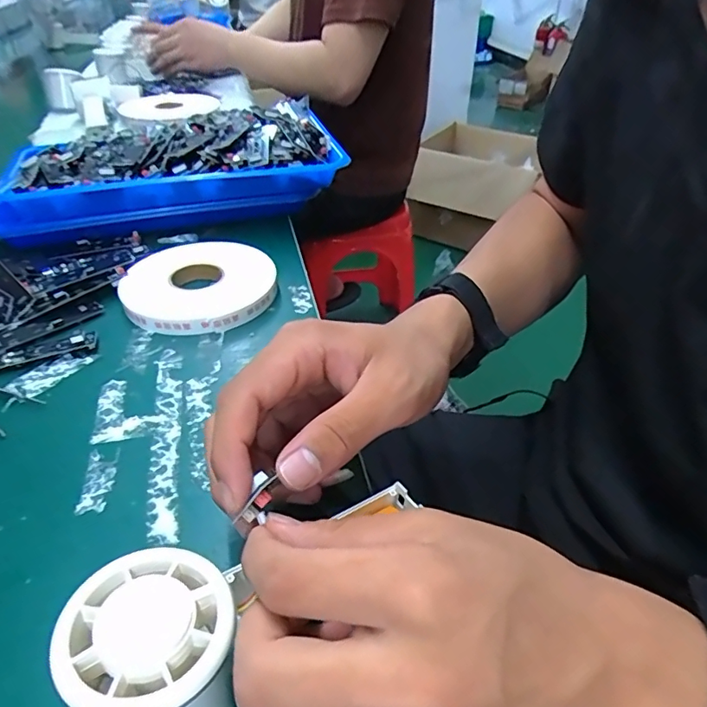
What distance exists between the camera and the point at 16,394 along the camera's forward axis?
0.339m

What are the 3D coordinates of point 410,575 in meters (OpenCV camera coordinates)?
(0.017, 0.066, 0.150)

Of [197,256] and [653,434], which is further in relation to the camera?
[197,256]

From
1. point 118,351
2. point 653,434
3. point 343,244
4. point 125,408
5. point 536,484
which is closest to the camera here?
point 653,434

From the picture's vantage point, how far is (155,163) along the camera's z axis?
1.646 ft

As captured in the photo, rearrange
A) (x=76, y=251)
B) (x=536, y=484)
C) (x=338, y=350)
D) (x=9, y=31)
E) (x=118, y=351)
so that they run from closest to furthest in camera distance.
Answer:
(x=338, y=350) < (x=118, y=351) < (x=536, y=484) < (x=76, y=251) < (x=9, y=31)

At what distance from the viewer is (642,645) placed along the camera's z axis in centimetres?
17.3

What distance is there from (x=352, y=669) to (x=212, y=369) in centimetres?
25.1

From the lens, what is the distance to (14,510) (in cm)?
26.8

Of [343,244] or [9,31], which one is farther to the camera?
[9,31]

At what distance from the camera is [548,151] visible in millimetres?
403

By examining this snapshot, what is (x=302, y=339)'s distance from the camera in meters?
0.234

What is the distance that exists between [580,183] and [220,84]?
2.877 ft

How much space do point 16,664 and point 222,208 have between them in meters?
0.417

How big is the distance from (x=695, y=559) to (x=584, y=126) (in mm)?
266

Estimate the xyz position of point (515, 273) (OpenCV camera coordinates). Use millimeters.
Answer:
(112, -55, 363)

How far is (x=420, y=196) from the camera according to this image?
2.054 metres

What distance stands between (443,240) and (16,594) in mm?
2052

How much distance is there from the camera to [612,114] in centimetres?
30.2

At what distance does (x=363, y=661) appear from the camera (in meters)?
0.144

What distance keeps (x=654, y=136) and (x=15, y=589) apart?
37.9cm

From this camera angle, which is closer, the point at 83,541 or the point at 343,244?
the point at 83,541

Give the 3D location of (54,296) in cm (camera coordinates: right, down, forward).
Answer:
(-24.8, -4.7, 41.9)
